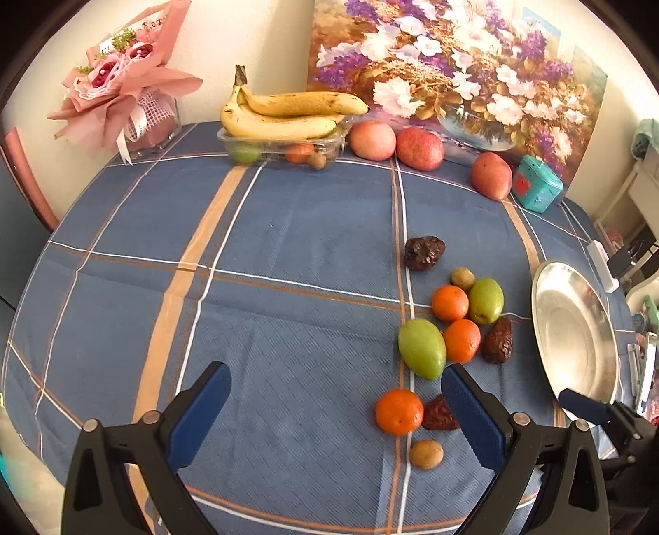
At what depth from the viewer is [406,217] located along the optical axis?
0.956 feet

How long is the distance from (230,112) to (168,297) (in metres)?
0.27

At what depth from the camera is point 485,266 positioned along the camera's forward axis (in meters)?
0.27

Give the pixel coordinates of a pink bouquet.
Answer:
[123,98]

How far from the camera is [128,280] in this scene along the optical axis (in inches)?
8.70

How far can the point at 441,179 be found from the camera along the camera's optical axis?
1.147 feet

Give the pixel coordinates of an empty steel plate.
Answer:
[576,334]

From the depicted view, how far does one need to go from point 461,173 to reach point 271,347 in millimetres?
412

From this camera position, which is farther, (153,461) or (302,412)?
(302,412)

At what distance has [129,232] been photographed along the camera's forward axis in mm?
256

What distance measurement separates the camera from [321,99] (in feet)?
0.91

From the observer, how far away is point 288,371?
19.6 centimetres

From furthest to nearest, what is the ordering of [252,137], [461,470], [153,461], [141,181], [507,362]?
[141,181]
[252,137]
[507,362]
[461,470]
[153,461]

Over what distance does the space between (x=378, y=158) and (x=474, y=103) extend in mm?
216

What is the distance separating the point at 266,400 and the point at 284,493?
7.9cm

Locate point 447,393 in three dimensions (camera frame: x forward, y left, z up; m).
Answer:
(0.097, -0.051, -0.046)

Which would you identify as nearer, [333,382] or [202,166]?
[333,382]

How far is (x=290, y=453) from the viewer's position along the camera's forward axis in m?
0.16

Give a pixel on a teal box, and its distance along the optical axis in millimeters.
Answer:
[535,189], 316 millimeters

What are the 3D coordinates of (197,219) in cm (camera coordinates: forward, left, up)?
(27.1, 16.7, 8.6)
